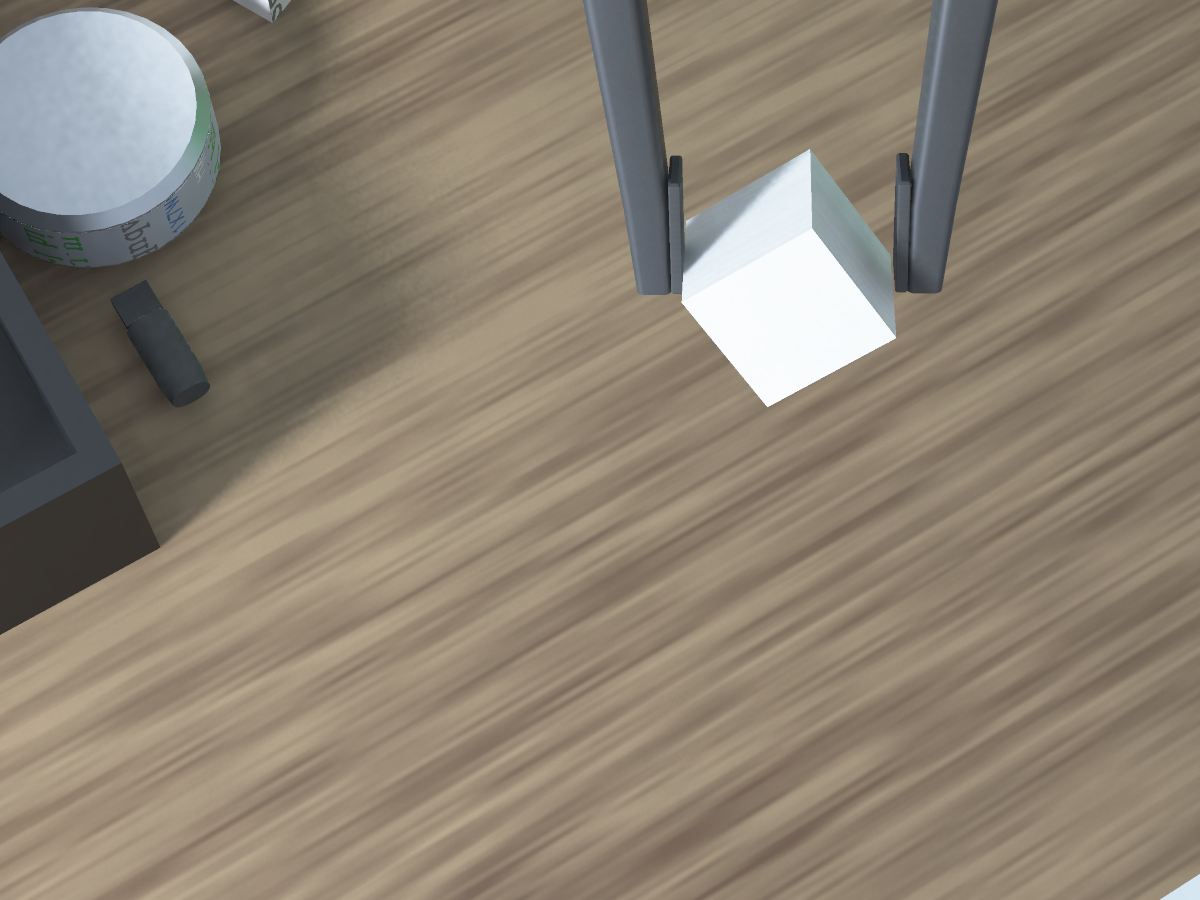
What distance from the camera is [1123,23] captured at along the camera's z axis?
872mm

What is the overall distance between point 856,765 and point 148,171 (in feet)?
0.982

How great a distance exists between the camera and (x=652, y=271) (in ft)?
1.528

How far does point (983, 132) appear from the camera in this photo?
85.5cm

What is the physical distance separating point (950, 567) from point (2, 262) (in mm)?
314

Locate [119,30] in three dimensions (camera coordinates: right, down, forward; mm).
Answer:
(-161, -141, 825)

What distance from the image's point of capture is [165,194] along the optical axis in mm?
806

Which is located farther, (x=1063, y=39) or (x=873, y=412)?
(x=1063, y=39)

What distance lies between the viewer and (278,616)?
786 millimetres

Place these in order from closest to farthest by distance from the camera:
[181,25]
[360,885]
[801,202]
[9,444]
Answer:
1. [801,202]
2. [360,885]
3. [9,444]
4. [181,25]

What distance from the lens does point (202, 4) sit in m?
0.870

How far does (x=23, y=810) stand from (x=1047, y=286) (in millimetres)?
377

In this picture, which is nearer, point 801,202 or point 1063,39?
point 801,202

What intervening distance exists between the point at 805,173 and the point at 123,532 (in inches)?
14.36

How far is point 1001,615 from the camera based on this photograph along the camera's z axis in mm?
789

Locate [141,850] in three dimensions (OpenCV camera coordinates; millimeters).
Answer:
(-141, 123, 757)

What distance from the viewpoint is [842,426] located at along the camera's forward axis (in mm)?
813
